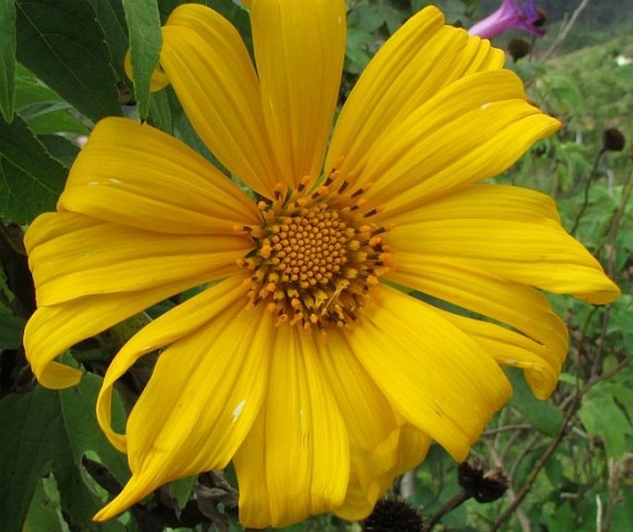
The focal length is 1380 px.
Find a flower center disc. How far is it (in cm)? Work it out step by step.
Pixel: (316, 258)
Endpoints: (275, 313), (362, 191)
Apparent size = √((362 - 275)² + (313 - 191)²) = 150 px
True size ≈ 3.3 cm
Distance = focal length × true size / apparent size = 1380 × 3.3 / 150 = 30.4 cm
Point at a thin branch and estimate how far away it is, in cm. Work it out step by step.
Pixel: (554, 443)
Endpoints: (492, 530), (632, 355)
Apparent size = √((632 - 492)² + (530 - 355)²) = 224 px
True size ≈ 6.8 cm
Distance = focal length × true size / apparent size = 1380 × 6.8 / 224 = 41.9 cm
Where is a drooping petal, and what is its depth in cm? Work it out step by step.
Pixel: (191, 390)
Endpoints: (103, 519), (239, 279)
Apparent size = √((239 - 103)² + (519 - 279)²) = 276 px
True size ≈ 5.4 cm
Distance = focal length × true size / apparent size = 1380 × 5.4 / 276 = 27.0 cm
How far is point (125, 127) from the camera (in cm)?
25.4
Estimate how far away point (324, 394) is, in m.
0.287
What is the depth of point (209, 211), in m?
0.279
